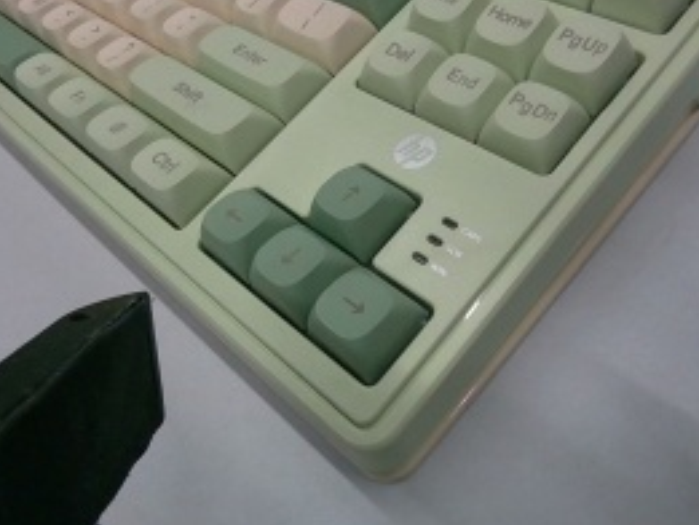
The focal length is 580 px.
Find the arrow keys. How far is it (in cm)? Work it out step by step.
Pixel: (309, 261)
Endpoints: (268, 302), (322, 242)
Apparent size = sqrt((322 - 268)^2 + (302 - 242)^2) = 81 px
Physical size: about 1.7 cm
Distance = focal length * physical size / apparent size = 580 * 1.7 / 81 = 12.2 cm
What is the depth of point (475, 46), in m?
0.139
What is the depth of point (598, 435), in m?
0.118
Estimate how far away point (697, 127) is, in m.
0.152
